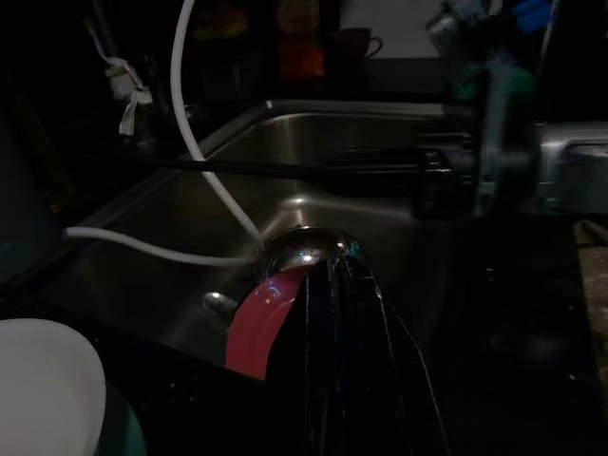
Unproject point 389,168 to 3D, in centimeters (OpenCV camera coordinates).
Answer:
(4.9, -3.2, 21.8)

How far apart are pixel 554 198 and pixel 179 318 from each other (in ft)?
1.579

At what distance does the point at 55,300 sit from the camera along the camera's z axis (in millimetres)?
395

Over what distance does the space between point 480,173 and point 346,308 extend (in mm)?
169

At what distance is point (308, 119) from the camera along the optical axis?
2.295ft

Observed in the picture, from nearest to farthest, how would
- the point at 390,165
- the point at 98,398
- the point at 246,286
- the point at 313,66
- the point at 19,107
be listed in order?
the point at 98,398, the point at 390,165, the point at 19,107, the point at 246,286, the point at 313,66

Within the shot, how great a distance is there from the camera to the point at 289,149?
710 mm

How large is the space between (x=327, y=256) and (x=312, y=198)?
0.597 ft

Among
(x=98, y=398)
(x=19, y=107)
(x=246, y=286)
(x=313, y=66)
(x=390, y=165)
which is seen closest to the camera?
(x=98, y=398)

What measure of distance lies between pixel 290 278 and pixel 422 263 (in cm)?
21.0

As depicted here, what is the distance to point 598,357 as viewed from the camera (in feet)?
0.670

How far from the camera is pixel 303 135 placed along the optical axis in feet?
2.316

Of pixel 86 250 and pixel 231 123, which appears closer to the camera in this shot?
pixel 86 250

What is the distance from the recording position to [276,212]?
2.370ft

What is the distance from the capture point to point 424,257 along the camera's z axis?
0.596m

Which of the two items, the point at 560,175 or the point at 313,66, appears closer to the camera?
the point at 560,175

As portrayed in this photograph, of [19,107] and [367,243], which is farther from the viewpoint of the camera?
[367,243]

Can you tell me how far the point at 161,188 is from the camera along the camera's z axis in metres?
0.513

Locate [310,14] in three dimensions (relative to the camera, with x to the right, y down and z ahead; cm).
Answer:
(1.7, -39.4, 72.2)

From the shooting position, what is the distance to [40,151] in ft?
1.362

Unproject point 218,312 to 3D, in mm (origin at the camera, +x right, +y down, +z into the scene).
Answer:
(-121, 127, 574)

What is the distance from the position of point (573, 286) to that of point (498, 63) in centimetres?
14.8

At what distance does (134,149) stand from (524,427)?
547 mm
